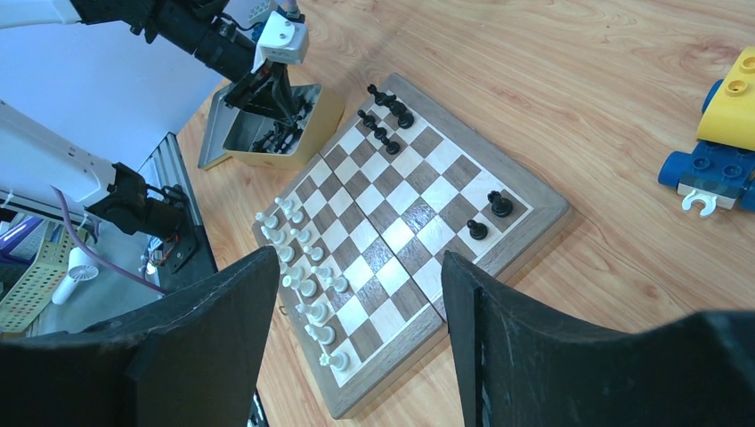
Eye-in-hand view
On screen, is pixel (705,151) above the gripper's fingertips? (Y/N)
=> Y
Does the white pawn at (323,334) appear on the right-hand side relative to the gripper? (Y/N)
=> N
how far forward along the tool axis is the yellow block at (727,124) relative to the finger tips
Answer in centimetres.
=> 10.1cm
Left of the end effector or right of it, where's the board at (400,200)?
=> Right
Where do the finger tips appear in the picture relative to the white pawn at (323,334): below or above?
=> Above
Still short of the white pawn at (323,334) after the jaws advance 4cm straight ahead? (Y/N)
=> Y
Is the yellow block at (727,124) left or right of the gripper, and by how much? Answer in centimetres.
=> 21.3cm right
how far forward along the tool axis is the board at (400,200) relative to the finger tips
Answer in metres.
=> 0.187m
